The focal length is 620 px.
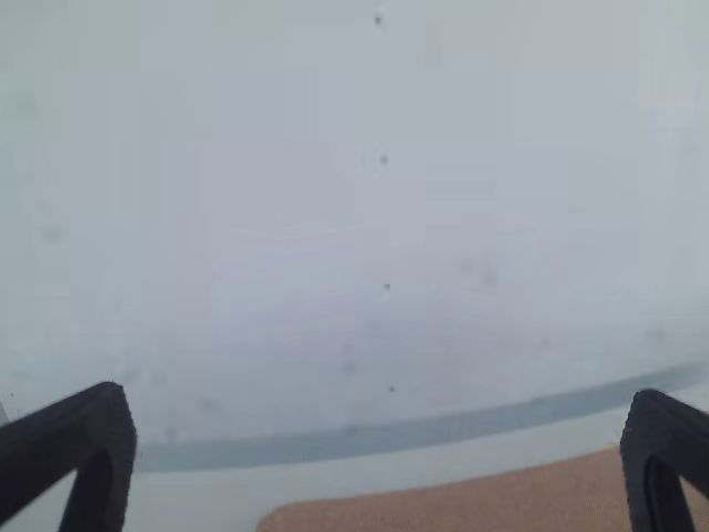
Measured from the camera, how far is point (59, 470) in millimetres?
71

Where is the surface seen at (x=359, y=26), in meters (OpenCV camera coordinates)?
(0.002, -0.203, 0.482)

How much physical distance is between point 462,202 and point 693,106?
285 millimetres

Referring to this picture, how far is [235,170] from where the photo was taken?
531 mm

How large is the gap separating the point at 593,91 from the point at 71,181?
504mm

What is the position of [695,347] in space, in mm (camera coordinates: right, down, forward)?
(444, 105, 686)

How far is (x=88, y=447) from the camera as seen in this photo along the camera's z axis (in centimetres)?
7.9

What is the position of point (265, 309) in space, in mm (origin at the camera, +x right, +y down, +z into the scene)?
(-88, 42, 598)

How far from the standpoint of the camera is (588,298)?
0.632 m

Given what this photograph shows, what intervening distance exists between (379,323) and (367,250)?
0.273 ft

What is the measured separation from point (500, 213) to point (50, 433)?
0.544m

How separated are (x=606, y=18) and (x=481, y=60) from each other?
0.137 meters

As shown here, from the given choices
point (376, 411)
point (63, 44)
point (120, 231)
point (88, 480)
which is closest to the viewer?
point (88, 480)

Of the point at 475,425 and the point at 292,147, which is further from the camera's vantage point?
the point at 475,425

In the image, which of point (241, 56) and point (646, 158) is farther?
point (646, 158)

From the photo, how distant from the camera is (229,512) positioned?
1.390 feet

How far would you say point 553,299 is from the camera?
0.629 m

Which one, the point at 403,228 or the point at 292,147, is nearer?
the point at 292,147

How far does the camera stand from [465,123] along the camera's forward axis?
534 millimetres

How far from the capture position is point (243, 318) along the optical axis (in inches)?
23.60

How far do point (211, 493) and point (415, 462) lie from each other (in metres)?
0.164

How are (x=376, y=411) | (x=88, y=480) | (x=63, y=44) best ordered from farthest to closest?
1. (x=376, y=411)
2. (x=63, y=44)
3. (x=88, y=480)

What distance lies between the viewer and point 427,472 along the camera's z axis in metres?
0.452
